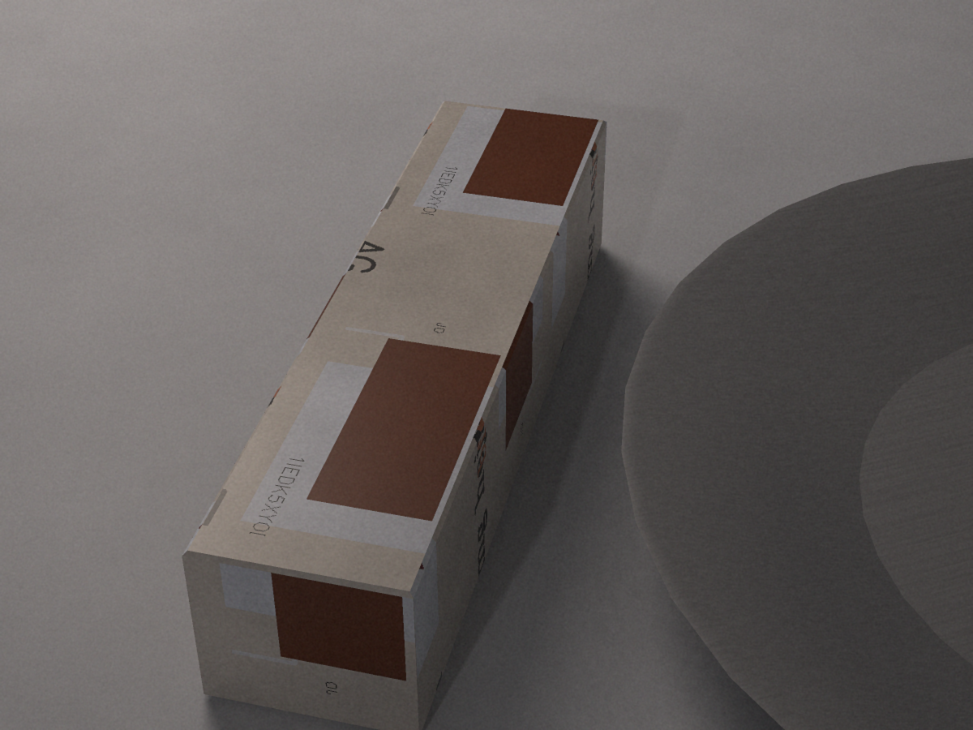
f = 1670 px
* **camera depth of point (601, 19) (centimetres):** 53.5
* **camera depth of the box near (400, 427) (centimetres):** 31.5
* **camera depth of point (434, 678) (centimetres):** 30.7
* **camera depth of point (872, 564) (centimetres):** 33.1
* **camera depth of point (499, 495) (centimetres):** 34.4
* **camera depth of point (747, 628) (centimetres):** 29.9
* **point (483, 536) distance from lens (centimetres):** 33.3
